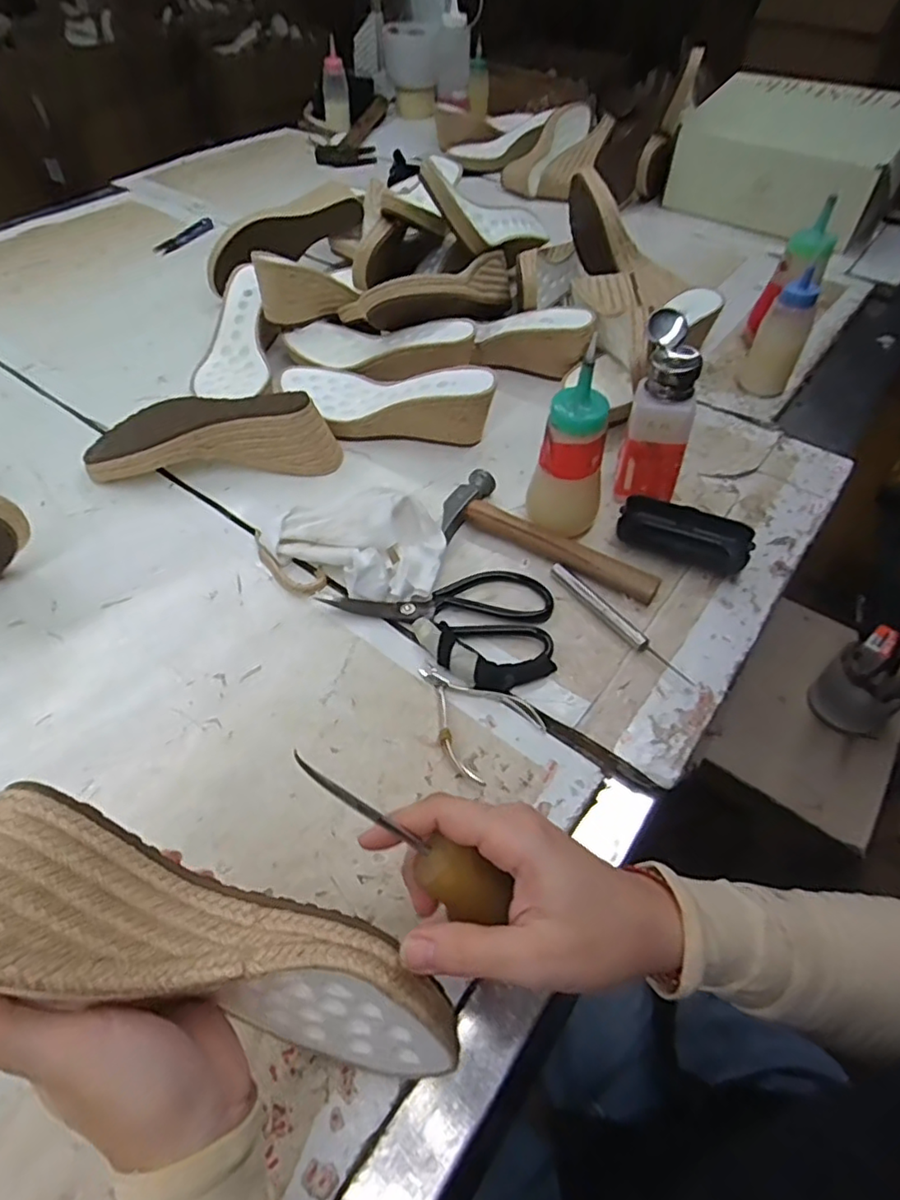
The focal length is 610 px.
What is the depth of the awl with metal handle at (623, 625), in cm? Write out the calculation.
Opposite edges: (552, 565), (691, 687)
Real size across the view ≈ 15.0 cm
Size in the image = √((691 - 552)² + (687 - 565)²) = 185 px
Depth = focal length × real size / size in the image = 610 × 15.0 / 185 = 49.5 cm
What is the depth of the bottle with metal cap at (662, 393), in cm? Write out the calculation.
Opposite edges: (668, 306), (624, 502)
Real size across the view ≈ 17.4 cm
Size in the image = √((668 - 624)² + (502 - 306)²) = 201 px
Depth = focal length × real size / size in the image = 610 × 17.4 / 201 = 52.8 cm
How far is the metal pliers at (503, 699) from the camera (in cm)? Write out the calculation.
Opposite edges: (419, 669), (546, 730)
Real size across the view ≈ 10.4 cm
Size in the image = √((546 - 419)² + (730 - 669)²) = 141 px
Depth = focal length × real size / size in the image = 610 × 10.4 / 141 = 45.0 cm
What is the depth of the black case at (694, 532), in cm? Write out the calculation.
Opposite edges: (619, 515), (750, 556)
Real size across the view ≈ 12.2 cm
Size in the image = √((750 - 619)² + (556 - 515)²) = 137 px
Depth = focal length × real size / size in the image = 610 × 12.2 / 137 = 54.3 cm
